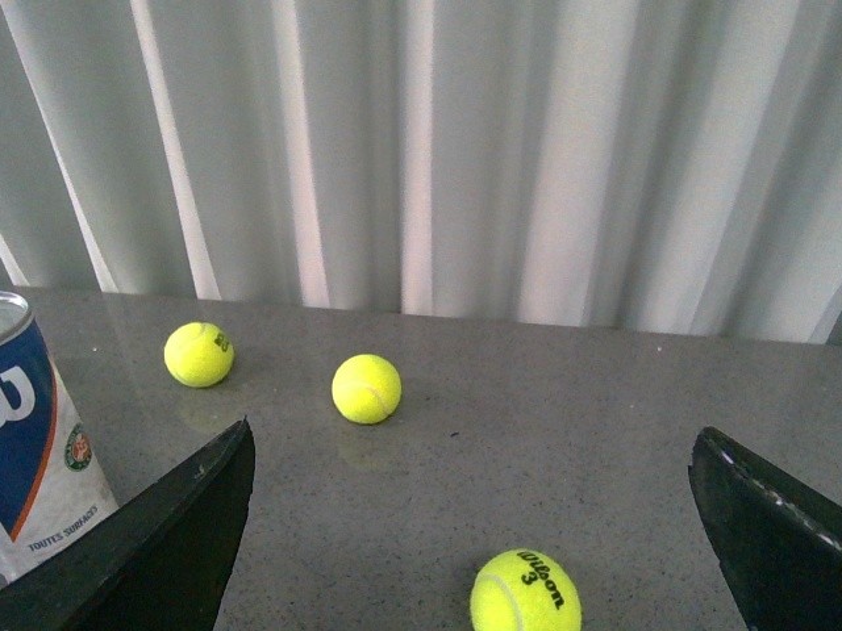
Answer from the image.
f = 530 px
**Question:** How much should the claw move across and up or down to aim at the ball at (525, 596)? No need to be exact. Say it as you would aloud.
**Answer:** five centimetres to the right and twenty-two centimetres down

**Question:** How much should the claw move across and up or down to aim at the can at (33, 448)? No need to be exact. Say it as you would aloud.
**Answer:** twenty centimetres to the left and twelve centimetres down

**Question:** How much approach distance remains between the fingertips and the can at (33, 448)? No need to be exact. Say it as you would aloud.
**Answer:** twelve centimetres

